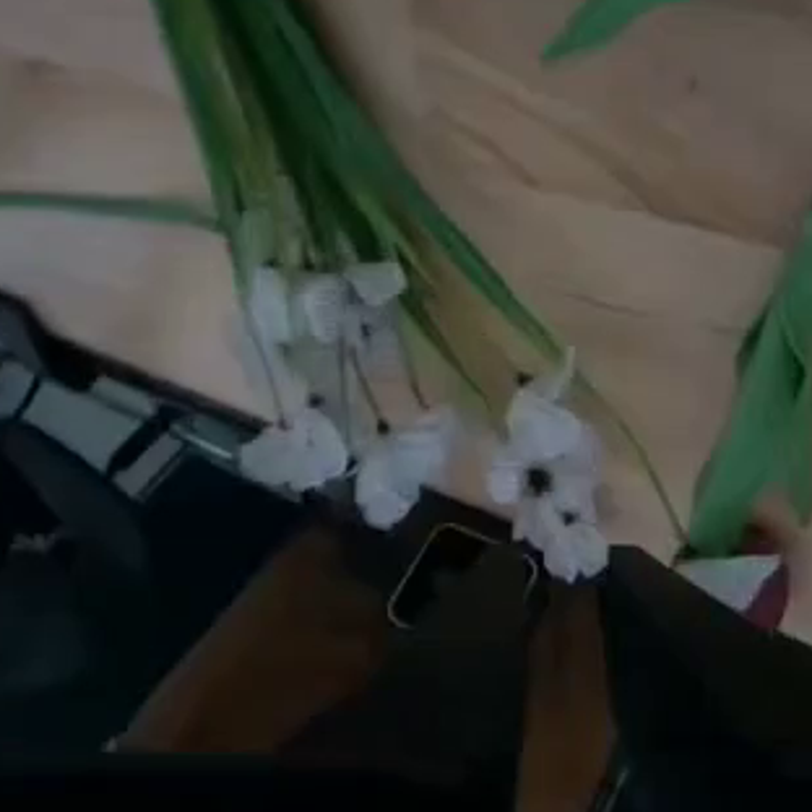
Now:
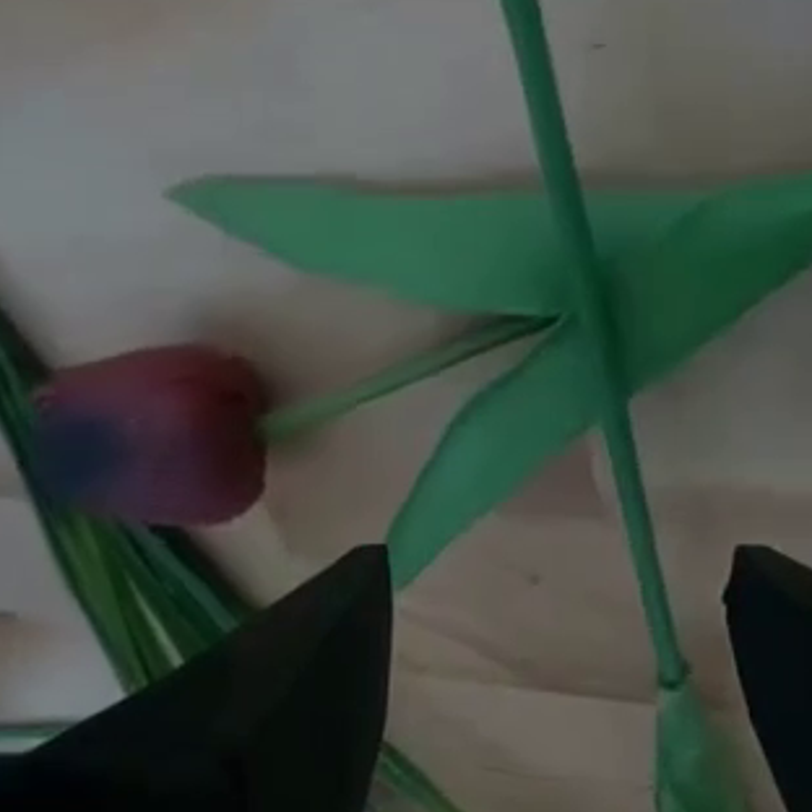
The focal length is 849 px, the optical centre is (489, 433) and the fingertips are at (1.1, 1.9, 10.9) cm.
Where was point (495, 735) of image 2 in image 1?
[592, 260]
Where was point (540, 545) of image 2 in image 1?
[717, 45]
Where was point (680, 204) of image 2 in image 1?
out of view
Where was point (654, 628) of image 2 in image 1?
out of view
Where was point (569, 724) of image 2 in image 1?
[675, 257]
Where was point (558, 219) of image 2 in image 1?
out of view
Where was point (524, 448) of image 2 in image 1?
out of view
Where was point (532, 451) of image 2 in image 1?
out of view
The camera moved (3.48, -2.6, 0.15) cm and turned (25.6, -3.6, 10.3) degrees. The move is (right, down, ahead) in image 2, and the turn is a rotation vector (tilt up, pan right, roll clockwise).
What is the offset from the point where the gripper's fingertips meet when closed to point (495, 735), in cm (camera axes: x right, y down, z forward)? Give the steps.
In image 1: (592, 260)
Lens distortion: small
With the camera's turn undone = (592, 260) rotated by (-25.6, 3.6, -10.3) degrees = (650, 623)
Disparity in x = 650 − 495 = 155 px
Pixels from centre = 650 − 489 = 161 px
Depth = (focal length × move right − pixels from centre × move ahead) / disparity = (849 × 3.48 − 161 × 0.15) / 155 = (2954.52 − 24.15) / 155 = 2930.37 / 155 = 18.9 cm
Right of the camera = (x − centre x) × depth / focal length = (495 − 489) × 18.9 / 849 = 0.1 cm
Down from the camera = (y − centre y) × depth / focal length = (735 − 433) × 18.9 / 849 = 6.7 cm
Offset = (right, down, depth) − fingertips = (0.1, 6.7, 18.9) − (1.1, 1.9, 10.9) = (-1.0, 4.8, 8.0) cm
Between the fingers? no
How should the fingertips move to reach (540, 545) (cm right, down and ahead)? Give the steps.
In image 1: (717, 45)
Lens distortion: small
With the camera's turn undone = (717, 45) rotated by (-25.6, 3.6, -10.3) degrees = (715, 409)
Disparity in x = 715 − 540 = 175 px
Pixels from centre = 715 − 489 = 226 px
Depth = (focal length × move right − pixels from centre × move ahead) / disparity = (849 × 3.48 − 226 × 0.15) / 175 = (2954.52 − 33.9) / 175 = 2920.62 / 175 = 16.7 cm
Right of the camera = (x − centre x) × depth / focal length = (540 − 489) × 16.7 / 849 = 1.0 cm
Down from the camera = (y − centre y) × depth / focal length = (545 − 433) × 16.7 / 849 = 2.2 cm
Offset = (right, down, depth) − fingertips = (1.0, 2.2, 16.7) − (1.1, 1.9, 10.9) = (-0.1, 0.3, 5.8) cm
Between the fingers? no
